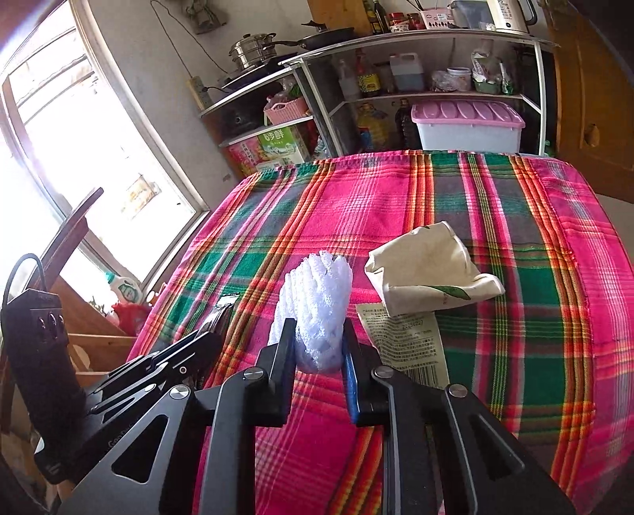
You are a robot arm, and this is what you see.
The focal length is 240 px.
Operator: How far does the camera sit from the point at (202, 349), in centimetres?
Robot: 15.0 centimetres
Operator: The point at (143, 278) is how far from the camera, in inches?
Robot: 43.6 inches
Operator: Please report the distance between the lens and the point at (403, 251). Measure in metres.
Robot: 0.163 metres
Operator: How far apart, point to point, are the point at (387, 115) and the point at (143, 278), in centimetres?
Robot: 164.2 centimetres
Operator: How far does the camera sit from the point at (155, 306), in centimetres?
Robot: 29.1 centimetres
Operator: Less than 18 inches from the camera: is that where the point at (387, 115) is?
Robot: no
